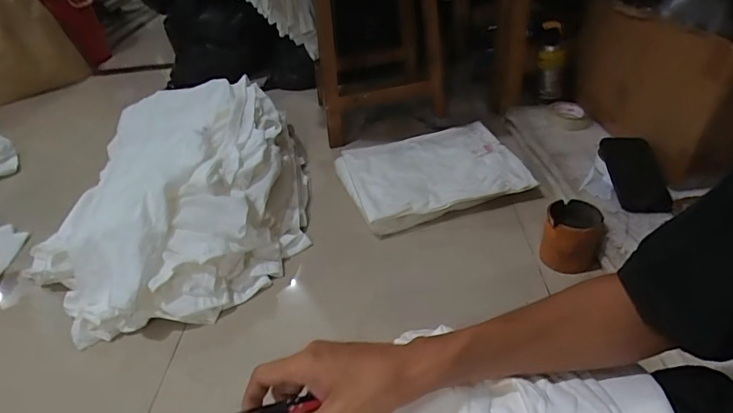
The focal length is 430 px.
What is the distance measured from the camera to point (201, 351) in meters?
0.675

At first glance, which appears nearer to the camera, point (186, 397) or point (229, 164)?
point (186, 397)

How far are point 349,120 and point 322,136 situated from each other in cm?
8.8

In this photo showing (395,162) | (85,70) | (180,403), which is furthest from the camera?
(85,70)

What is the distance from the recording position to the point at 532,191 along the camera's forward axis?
877 millimetres

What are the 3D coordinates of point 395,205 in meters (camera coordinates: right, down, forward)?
(0.056, -0.002, 0.839)

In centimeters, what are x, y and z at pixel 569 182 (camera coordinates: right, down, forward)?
(38.5, -4.5, 81.8)

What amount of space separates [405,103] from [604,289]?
920 millimetres

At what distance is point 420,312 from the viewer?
2.348 ft

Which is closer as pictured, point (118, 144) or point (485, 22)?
point (118, 144)

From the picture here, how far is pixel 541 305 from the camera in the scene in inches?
14.91

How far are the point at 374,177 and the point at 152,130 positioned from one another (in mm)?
635

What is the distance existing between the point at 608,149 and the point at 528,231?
0.749 feet

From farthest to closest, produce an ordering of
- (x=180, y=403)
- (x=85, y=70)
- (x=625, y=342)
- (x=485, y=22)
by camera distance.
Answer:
(x=85, y=70) > (x=485, y=22) > (x=180, y=403) > (x=625, y=342)

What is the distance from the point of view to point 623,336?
362 millimetres

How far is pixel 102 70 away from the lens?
2017 mm

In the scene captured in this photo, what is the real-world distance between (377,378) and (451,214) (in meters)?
0.580

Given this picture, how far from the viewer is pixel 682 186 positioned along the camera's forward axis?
77.5cm

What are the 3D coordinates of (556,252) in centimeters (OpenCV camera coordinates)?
(31.3, 7.6, 70.8)

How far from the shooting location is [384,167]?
3.079 ft

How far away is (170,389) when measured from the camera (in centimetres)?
61.4

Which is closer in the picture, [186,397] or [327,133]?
[186,397]

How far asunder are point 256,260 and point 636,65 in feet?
2.745
